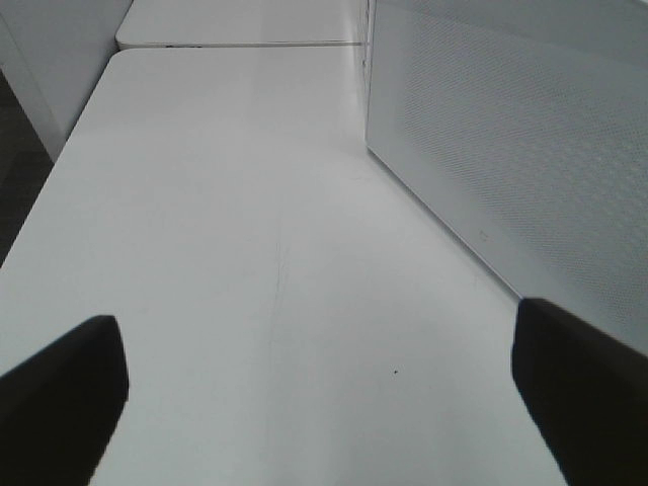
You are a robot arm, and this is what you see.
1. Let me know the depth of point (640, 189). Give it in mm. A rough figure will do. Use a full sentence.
Measured from the camera, point (640, 189) is 275 mm away.
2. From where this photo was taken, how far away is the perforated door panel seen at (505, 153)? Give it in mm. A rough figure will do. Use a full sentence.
In camera coordinates, the perforated door panel seen at (505, 153) has a depth of 358 mm.
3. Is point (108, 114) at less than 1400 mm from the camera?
yes
